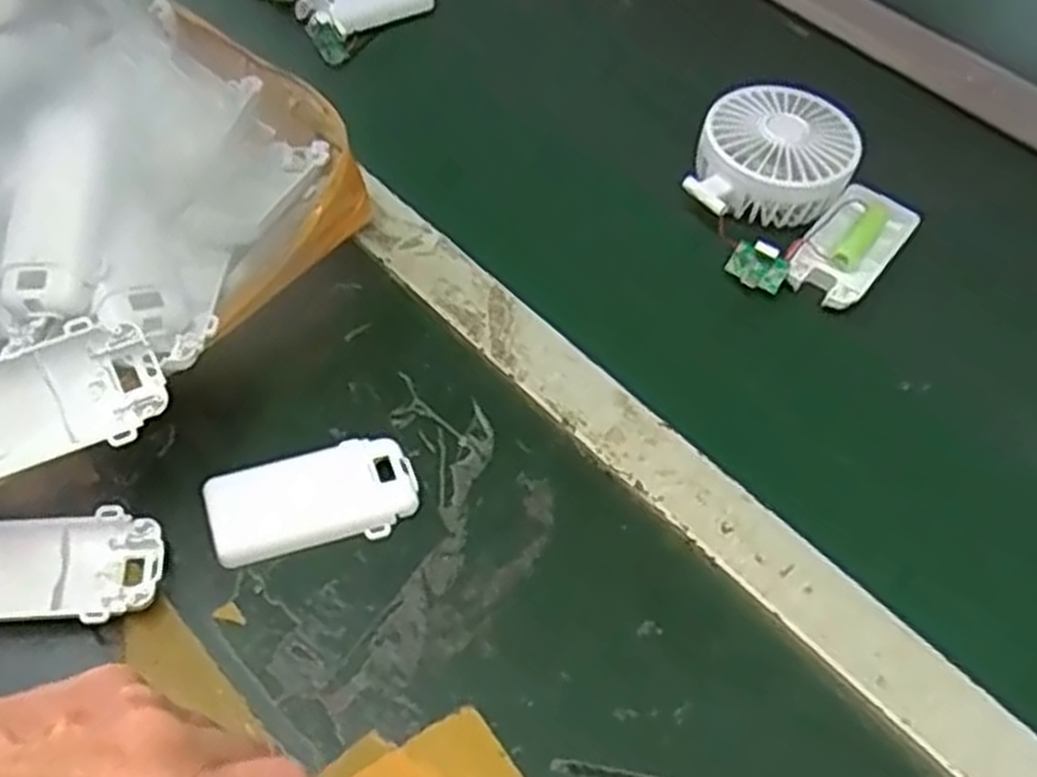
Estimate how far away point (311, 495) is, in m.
0.425
